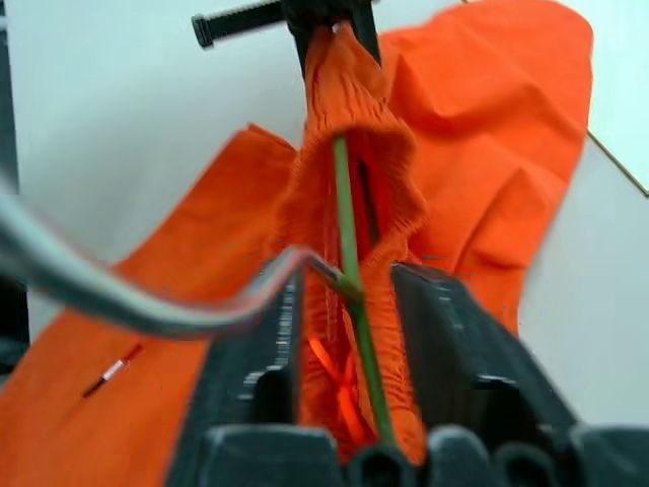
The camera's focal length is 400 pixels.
Prompt: How much distance separates the camera from pixel x=555, y=337?
Response: ~201 mm

Prompt: How much distance separates the camera from pixel x=133, y=305?
Response: ~69 mm

Prompt: How much distance separates the camera from pixel x=191, y=247?
Response: ~244 mm

